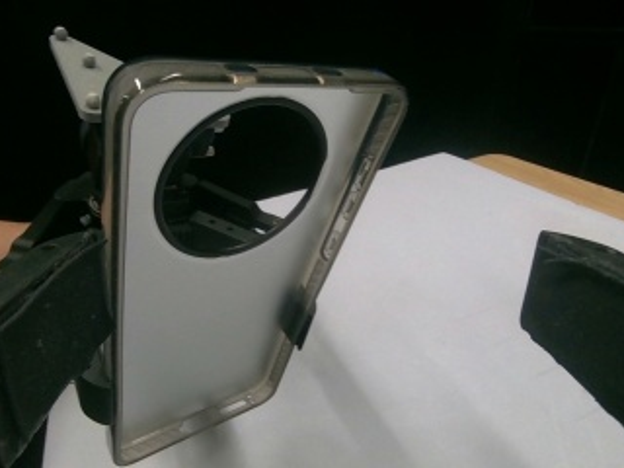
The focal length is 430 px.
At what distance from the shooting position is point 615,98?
129.8 centimetres

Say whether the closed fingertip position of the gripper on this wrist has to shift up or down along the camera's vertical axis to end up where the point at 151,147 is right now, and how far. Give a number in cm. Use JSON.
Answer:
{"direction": "up", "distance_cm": 2.6}

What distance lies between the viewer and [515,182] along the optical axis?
0.505 metres

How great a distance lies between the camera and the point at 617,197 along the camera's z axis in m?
0.496

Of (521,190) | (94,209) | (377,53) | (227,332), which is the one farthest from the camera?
(377,53)

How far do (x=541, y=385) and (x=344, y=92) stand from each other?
229 mm

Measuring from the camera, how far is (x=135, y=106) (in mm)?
82

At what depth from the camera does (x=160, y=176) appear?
99 millimetres

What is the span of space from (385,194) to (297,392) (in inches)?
11.67

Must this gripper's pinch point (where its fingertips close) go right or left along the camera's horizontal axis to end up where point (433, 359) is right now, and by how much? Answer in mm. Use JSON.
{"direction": "right", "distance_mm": 77}

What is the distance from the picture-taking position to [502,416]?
0.240 meters

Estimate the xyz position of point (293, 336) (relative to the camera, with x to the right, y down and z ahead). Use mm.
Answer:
(-8, 45, 186)

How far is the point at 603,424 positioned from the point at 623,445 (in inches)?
0.47

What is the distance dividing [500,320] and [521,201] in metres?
0.202

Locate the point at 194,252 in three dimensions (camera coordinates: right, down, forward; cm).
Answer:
(-3.6, 0.6, 12.5)

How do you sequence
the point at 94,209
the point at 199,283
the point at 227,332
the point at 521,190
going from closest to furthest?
the point at 199,283 → the point at 227,332 → the point at 94,209 → the point at 521,190

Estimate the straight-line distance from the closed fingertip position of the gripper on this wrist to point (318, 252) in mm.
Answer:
47

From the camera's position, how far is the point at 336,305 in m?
0.329

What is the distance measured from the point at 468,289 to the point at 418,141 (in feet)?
4.095

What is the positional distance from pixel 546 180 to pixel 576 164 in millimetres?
1046

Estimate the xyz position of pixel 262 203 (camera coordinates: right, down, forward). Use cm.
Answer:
(-5.9, -3.6, 49.7)

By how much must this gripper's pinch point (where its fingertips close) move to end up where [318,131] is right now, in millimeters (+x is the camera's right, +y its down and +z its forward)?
(2, -35, 8)

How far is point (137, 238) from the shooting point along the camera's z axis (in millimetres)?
107

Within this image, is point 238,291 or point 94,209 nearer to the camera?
point 238,291

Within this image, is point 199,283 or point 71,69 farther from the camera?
point 71,69

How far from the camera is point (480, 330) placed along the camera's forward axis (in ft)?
0.980

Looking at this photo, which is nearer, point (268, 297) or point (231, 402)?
point (268, 297)
